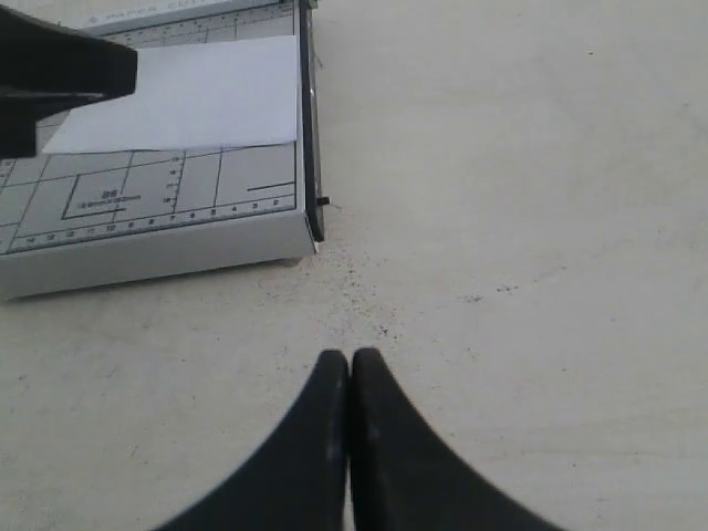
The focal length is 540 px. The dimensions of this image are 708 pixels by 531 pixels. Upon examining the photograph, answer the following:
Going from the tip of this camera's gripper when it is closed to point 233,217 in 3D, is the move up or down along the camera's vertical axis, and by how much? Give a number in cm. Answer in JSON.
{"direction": "up", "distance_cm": 4.3}

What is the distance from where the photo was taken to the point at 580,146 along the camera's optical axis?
0.978 feet

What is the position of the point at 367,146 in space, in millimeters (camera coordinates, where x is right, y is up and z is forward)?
(10, 57, 327)

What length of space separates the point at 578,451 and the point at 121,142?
0.887 feet

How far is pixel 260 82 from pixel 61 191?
12.4 centimetres

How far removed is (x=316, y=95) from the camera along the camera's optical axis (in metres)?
0.370

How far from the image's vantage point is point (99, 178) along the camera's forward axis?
0.947 ft

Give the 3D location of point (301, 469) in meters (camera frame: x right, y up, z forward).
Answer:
(-0.007, -0.030, 0.073)

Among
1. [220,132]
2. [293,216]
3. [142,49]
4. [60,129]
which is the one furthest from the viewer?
[142,49]

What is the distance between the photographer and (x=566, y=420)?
0.681ft

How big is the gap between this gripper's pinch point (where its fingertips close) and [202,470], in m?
0.128

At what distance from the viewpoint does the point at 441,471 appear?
0.238ft

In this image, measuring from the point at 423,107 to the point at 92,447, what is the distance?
0.255m

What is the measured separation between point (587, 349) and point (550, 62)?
0.668 feet

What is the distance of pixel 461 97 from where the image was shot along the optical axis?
0.342 meters

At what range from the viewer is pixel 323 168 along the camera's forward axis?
321 millimetres

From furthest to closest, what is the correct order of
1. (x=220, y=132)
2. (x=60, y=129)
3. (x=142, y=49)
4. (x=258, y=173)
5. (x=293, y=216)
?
(x=142, y=49)
(x=60, y=129)
(x=220, y=132)
(x=258, y=173)
(x=293, y=216)

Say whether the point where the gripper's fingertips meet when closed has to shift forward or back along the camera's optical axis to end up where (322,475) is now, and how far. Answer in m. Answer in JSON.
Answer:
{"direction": "back", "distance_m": 0.049}

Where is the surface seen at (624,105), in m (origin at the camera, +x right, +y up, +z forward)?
(0.155, 0.077, 0.313)

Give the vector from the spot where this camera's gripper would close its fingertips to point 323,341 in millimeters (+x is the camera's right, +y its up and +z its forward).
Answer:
(-12, -13, 127)

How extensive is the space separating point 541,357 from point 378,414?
0.156 m

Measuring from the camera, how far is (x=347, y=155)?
1.067 feet

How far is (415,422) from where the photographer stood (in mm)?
87

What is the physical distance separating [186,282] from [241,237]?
47 millimetres

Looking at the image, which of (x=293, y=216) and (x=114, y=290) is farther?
(x=114, y=290)

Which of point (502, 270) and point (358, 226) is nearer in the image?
point (502, 270)

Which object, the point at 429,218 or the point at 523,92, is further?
the point at 523,92
